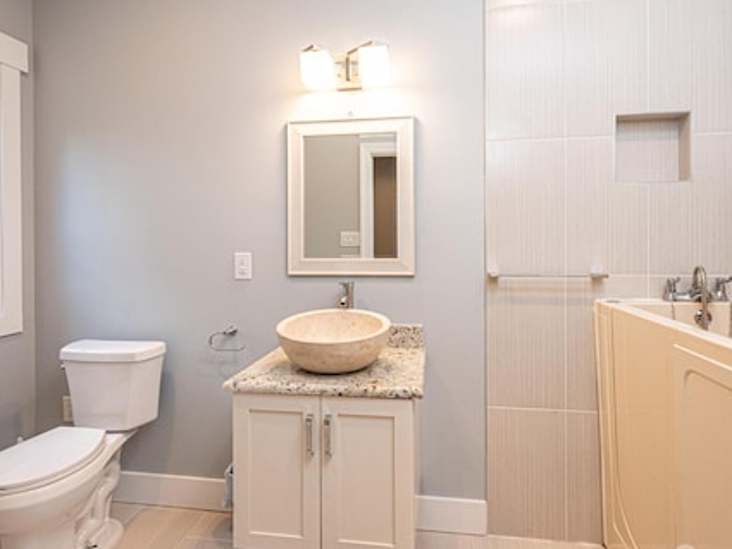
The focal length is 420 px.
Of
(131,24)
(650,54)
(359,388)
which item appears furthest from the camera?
(131,24)

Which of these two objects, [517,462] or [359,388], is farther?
[517,462]

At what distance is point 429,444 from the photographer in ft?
5.93

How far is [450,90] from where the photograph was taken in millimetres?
1692

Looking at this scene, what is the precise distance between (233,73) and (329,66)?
0.47m

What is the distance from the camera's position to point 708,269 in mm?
1595

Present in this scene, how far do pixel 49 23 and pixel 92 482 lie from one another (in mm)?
2062

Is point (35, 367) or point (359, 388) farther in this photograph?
point (35, 367)

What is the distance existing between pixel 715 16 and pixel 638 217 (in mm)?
818

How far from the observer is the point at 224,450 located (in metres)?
1.98

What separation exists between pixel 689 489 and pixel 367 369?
0.95 m

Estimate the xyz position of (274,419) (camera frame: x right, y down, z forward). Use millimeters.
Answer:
(-284, 446, 1353)

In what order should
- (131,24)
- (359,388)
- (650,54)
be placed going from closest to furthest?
(359,388)
(650,54)
(131,24)

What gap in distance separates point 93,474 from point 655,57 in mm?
2584

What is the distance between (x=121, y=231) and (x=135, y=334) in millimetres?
490

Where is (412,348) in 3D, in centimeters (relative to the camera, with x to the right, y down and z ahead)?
(20, 30, 177)

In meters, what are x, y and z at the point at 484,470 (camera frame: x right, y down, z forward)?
(0.49, 0.80, 1.77)

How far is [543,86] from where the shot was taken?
5.34ft

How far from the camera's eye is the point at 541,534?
1.74 meters

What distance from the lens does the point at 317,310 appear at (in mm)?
1765

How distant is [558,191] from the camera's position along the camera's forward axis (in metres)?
1.65

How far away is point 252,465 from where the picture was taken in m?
1.37
